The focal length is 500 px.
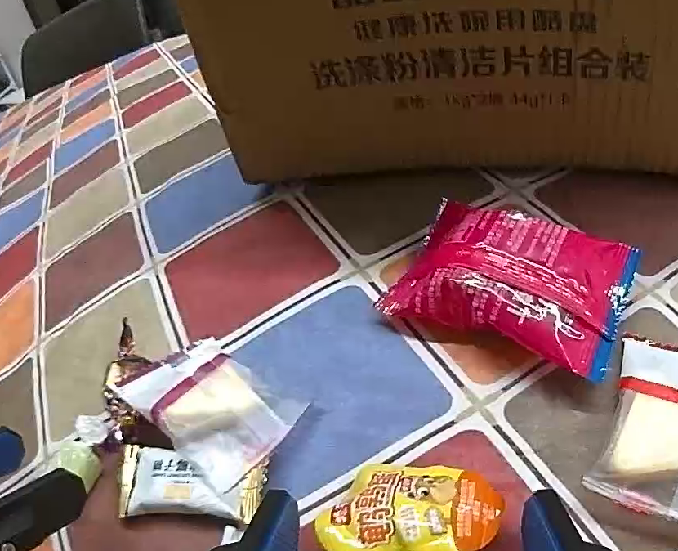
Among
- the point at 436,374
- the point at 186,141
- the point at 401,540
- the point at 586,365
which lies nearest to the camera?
the point at 401,540

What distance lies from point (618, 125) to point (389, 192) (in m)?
0.10

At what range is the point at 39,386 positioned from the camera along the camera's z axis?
0.672 feet

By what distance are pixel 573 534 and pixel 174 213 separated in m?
0.24

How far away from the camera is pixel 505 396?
140mm

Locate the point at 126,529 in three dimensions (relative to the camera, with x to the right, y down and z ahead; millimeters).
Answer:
(-74, 80, 142)

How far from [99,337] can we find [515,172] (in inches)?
7.94

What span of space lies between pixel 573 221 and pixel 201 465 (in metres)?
0.16

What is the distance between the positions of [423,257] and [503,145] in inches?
2.61

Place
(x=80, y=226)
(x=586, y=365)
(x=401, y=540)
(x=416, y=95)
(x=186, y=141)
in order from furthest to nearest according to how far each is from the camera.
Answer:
1. (x=186, y=141)
2. (x=80, y=226)
3. (x=416, y=95)
4. (x=586, y=365)
5. (x=401, y=540)

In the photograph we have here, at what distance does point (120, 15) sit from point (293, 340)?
0.82m

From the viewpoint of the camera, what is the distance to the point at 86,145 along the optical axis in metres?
0.41

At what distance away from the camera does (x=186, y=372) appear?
6.36 inches

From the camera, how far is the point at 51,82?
0.82m

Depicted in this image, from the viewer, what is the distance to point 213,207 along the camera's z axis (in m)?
0.26

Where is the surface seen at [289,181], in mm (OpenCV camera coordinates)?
(-26, -48, 253)

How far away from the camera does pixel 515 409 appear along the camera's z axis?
5.37 inches

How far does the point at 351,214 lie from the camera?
0.22 metres

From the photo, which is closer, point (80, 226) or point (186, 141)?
point (80, 226)

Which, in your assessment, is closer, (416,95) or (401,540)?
(401,540)

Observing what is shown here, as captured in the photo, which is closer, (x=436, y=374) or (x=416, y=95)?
(x=436, y=374)

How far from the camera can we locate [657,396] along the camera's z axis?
11.6 centimetres

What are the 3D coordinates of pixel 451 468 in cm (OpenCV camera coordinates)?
(2.9, 5.0, 12.2)
